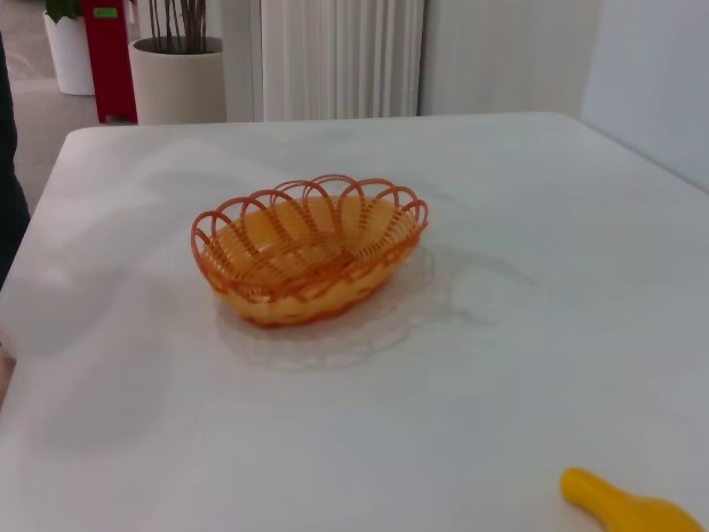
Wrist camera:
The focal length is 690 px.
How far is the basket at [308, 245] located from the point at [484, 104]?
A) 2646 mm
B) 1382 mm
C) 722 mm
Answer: C)
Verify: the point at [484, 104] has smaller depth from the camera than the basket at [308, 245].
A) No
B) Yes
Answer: A)
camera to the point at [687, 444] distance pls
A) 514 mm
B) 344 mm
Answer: B)
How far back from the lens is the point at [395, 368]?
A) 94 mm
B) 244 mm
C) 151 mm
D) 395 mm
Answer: D)
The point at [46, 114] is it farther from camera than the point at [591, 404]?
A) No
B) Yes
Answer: B)
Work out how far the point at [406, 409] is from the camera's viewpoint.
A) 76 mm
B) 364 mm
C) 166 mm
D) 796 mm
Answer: B)
